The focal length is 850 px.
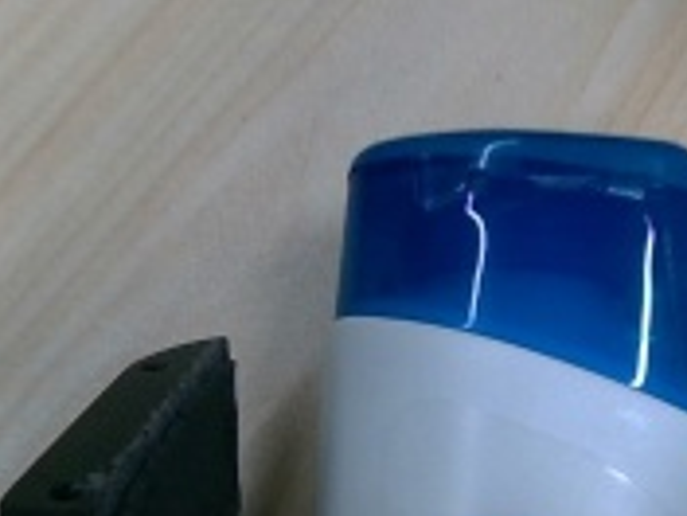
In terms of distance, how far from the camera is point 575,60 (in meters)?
0.127

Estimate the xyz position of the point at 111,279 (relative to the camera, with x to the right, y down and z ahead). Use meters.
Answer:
(-0.032, 0.003, 0.124)

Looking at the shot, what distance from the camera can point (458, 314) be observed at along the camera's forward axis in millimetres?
82

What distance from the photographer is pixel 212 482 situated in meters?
0.087

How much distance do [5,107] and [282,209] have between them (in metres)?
0.044

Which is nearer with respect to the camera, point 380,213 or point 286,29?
point 380,213

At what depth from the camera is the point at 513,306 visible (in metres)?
0.082

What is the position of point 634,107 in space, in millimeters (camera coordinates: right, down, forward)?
(43, -22, 124)

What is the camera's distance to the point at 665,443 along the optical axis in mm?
76

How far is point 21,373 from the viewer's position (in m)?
0.121

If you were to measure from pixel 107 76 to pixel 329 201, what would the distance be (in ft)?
0.127

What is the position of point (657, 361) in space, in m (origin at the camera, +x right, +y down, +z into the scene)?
(0.030, 0.010, 0.079)

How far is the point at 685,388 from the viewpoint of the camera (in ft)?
0.256

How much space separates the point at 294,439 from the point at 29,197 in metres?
0.052

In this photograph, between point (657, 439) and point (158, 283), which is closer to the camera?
point (657, 439)

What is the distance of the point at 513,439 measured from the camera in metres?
0.077

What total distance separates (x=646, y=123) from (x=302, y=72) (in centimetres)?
5.1

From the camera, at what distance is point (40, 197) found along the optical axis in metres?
0.129

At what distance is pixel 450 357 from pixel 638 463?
0.067ft

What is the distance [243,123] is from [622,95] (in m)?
0.056

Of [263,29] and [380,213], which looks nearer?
[380,213]
